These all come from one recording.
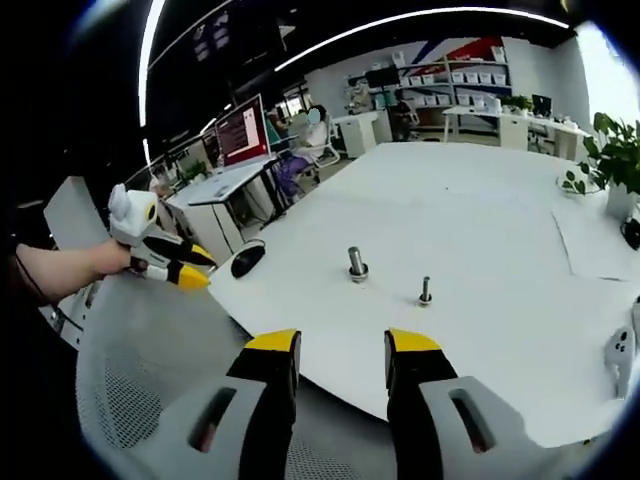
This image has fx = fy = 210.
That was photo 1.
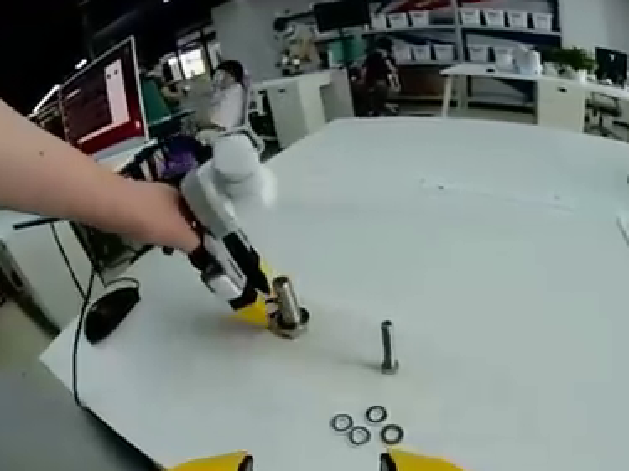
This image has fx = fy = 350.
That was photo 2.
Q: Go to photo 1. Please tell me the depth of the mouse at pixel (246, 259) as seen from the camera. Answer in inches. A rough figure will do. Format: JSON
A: {"estimate_in": 20}
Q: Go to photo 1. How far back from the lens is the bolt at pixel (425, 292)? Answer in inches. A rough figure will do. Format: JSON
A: {"estimate_in": 11}
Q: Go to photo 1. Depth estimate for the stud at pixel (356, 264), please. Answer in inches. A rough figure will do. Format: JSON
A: {"estimate_in": 14}
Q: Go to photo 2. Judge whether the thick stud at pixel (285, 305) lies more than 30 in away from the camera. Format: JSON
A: {"estimate": false}
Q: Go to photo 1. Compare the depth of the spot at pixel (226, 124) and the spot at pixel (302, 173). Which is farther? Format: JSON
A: {"estimate": "spot at pixel (302, 173)"}
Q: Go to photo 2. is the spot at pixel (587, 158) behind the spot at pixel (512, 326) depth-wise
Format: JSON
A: {"estimate": true}
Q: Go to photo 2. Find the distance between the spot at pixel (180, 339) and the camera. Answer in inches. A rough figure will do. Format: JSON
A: {"estimate_in": 16}
